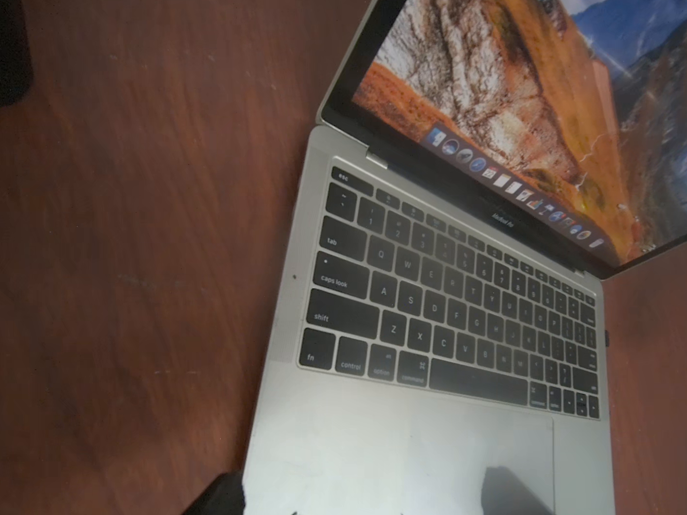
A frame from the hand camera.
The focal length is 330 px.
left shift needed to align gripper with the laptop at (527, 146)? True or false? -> false
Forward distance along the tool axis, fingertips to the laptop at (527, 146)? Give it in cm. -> roughly 15.1 cm
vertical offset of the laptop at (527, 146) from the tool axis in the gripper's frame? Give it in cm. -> 7.4 cm up
